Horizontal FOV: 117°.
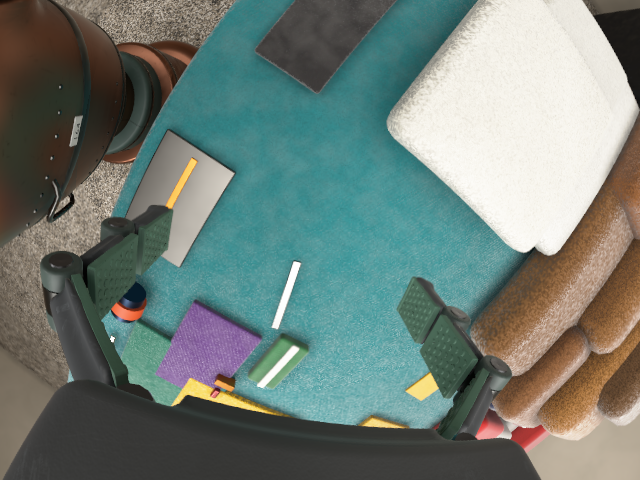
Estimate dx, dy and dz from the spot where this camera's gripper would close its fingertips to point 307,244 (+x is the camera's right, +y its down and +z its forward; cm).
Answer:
(-1.0, -0.4, 45.9)

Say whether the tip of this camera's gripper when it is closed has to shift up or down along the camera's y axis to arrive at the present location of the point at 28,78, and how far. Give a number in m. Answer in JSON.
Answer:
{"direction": "up", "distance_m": 0.185}

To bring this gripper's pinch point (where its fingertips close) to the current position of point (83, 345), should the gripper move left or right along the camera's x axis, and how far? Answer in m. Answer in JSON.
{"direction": "left", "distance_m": 0.046}

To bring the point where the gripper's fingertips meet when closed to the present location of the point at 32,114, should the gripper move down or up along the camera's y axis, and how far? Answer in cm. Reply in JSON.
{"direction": "up", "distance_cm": 15.1}

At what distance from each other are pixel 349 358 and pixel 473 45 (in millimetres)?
722

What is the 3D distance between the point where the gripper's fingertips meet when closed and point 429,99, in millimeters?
349

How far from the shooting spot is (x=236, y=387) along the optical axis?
769 mm

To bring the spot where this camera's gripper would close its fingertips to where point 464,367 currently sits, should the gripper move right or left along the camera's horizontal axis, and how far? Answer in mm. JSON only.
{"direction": "right", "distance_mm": 75}

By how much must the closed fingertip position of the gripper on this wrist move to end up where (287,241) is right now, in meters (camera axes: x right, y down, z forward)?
(-0.050, -0.010, 0.453)

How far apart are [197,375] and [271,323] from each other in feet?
0.86

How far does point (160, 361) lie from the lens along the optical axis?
695 mm

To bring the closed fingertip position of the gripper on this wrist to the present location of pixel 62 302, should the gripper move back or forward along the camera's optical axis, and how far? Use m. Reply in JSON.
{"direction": "back", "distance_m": 0.098}

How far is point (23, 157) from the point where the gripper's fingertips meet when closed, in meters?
0.34

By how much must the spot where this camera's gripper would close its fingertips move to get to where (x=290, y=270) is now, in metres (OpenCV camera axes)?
(-0.045, 0.050, 0.470)

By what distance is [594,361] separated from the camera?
0.54 meters

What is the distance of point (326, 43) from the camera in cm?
46.7

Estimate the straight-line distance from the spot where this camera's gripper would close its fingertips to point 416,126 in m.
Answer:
0.33

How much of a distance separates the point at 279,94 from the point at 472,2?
0.45 meters

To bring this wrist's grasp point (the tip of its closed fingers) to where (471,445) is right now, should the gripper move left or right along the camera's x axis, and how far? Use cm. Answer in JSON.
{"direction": "right", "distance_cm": 4.5}

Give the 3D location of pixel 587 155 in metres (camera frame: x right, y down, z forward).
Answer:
(0.515, -0.163, 0.433)
